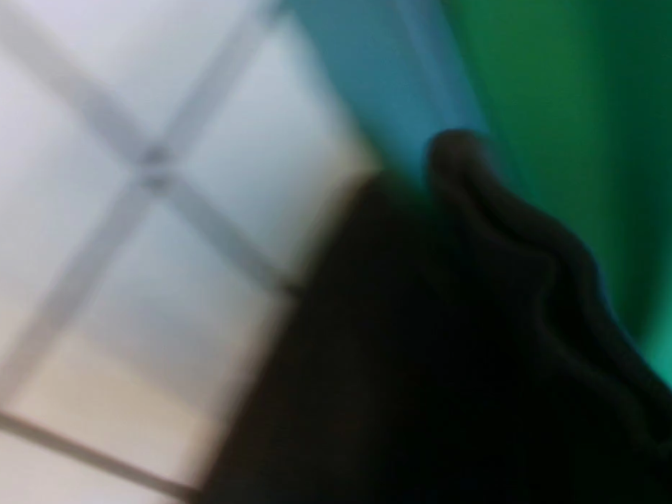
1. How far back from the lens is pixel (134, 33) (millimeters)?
Depth: 99mm.
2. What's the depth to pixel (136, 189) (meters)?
The camera is 0.098m from pixel (136, 189).
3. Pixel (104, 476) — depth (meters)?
Depth: 0.101m.
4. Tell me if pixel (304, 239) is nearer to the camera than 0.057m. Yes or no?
no
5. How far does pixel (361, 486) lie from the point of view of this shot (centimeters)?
Roughly 13.1cm.
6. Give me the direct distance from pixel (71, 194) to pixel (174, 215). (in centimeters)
1.7cm or so.
